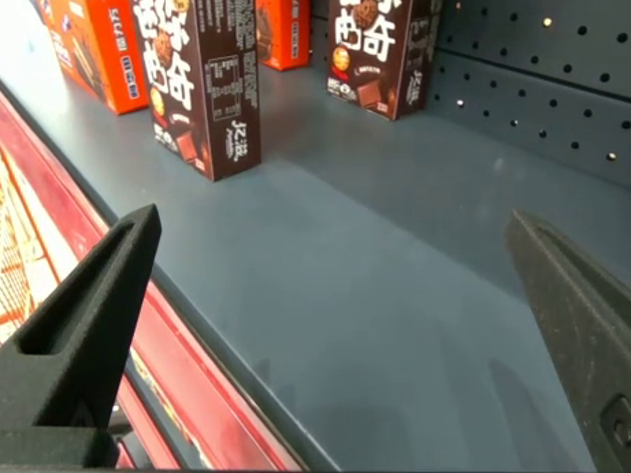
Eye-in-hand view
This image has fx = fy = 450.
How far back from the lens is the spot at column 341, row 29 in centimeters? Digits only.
47
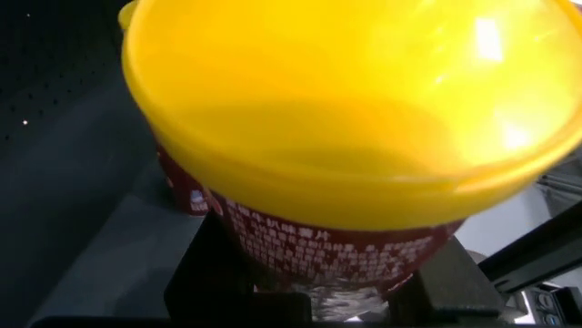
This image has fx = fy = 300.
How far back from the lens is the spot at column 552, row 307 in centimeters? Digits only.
42
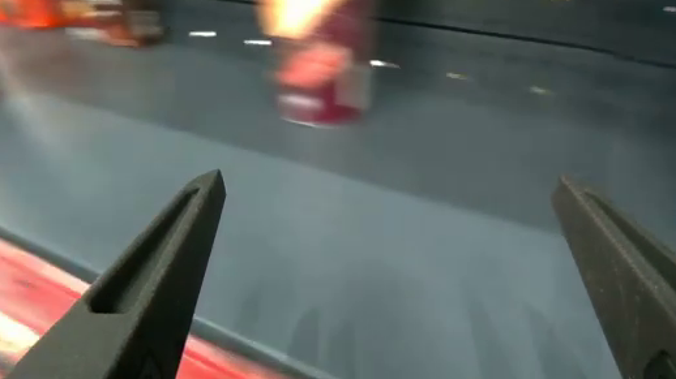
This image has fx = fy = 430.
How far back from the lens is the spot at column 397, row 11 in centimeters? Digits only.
41
